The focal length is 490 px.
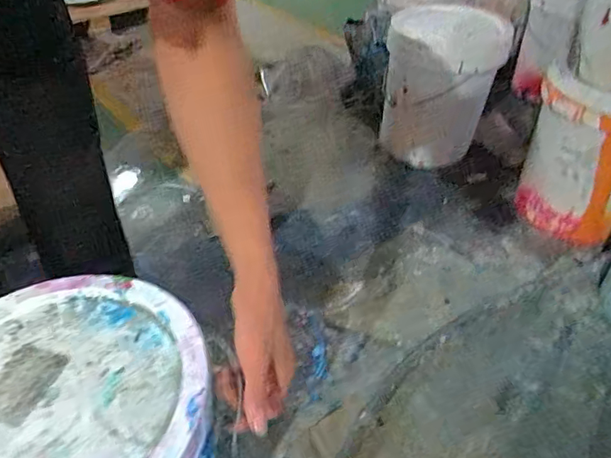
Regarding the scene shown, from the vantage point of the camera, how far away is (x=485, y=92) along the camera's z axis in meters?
1.332

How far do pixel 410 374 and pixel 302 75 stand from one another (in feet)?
4.737

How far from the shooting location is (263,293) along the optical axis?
1.495ft

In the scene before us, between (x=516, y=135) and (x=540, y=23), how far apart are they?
0.417 meters

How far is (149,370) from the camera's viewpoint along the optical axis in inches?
19.47

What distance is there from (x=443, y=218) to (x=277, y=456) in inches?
29.81

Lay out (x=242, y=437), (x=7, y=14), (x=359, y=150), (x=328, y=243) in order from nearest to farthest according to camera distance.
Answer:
1. (x=7, y=14)
2. (x=242, y=437)
3. (x=328, y=243)
4. (x=359, y=150)

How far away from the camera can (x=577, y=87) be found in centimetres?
103.5

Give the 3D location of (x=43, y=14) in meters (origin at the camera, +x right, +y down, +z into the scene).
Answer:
(-0.279, -0.228, 0.511)

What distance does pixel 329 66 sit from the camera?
1.989 m

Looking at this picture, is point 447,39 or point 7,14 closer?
point 7,14

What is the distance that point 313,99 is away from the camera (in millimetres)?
1930

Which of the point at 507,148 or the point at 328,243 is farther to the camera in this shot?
the point at 507,148

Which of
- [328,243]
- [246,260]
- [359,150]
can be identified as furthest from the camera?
[359,150]

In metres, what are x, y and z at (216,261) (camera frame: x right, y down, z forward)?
(-0.245, 0.088, 1.328)

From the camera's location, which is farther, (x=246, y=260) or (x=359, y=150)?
(x=359, y=150)

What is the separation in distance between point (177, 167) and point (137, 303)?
0.926 m

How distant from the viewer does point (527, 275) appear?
3.730 feet

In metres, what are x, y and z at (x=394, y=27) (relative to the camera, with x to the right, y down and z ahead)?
(0.248, -0.567, 1.400)

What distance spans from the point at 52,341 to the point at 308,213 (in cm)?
86.2

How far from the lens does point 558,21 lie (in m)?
1.525

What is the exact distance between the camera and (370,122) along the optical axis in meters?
1.590

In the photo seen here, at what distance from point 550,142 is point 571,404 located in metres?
0.579
